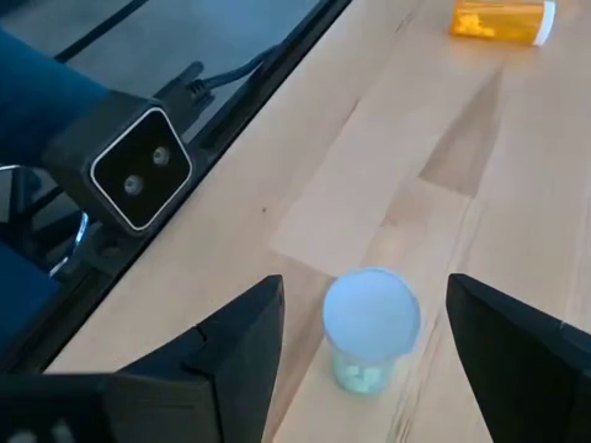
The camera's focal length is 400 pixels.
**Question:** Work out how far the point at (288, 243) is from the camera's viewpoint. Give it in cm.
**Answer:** approx. 18.9 centimeters

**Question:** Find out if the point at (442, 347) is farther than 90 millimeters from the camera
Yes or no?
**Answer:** yes

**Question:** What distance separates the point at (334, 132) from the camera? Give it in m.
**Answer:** approx. 0.226 meters

